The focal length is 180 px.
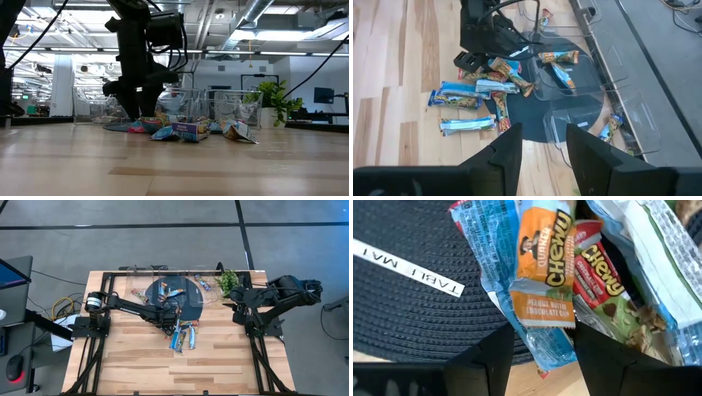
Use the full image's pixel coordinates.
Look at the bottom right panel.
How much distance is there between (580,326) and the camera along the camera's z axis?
9.5 centimetres

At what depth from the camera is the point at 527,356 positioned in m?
0.127

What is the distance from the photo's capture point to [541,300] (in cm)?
8.2

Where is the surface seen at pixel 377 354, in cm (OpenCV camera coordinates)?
(-10.7, 3.9, 12.4)

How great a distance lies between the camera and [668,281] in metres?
0.090

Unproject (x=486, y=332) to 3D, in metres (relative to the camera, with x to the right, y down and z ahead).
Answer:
(-0.029, 0.022, 0.123)

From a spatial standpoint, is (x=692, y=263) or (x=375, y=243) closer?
(x=692, y=263)

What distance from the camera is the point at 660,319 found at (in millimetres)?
95

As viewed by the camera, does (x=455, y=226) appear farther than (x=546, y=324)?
Yes

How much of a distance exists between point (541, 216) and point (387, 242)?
10.1cm

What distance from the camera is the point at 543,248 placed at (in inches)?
3.10

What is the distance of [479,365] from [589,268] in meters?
0.075

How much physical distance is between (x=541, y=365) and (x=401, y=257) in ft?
0.366

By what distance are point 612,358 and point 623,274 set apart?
0.062 metres

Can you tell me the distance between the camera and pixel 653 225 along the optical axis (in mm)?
86

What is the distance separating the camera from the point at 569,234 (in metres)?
0.084
